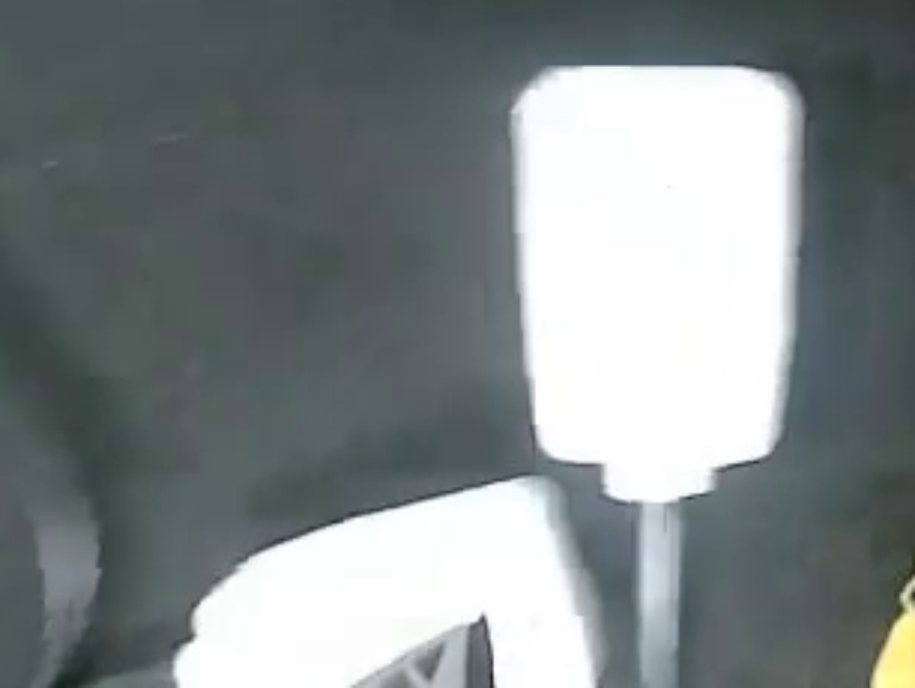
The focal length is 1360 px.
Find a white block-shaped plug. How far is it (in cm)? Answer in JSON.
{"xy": [659, 174], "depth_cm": 17.1}
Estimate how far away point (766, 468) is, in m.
0.203
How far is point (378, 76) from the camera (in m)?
0.193
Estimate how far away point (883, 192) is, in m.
0.190
